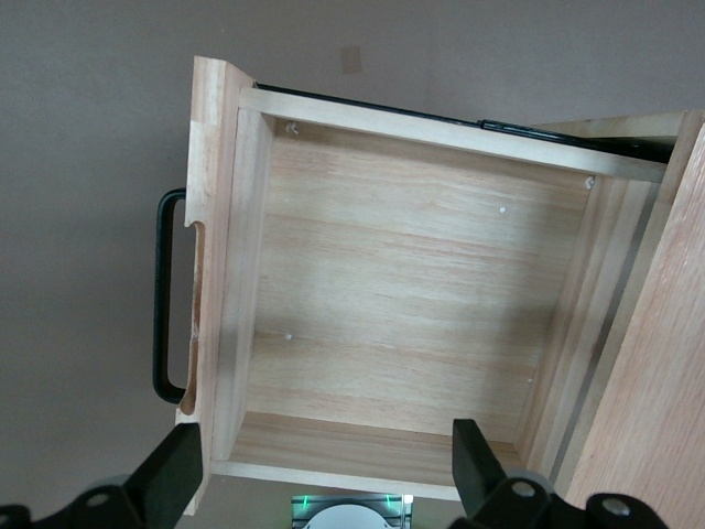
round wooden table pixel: No round wooden table visible.
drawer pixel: [408, 285]
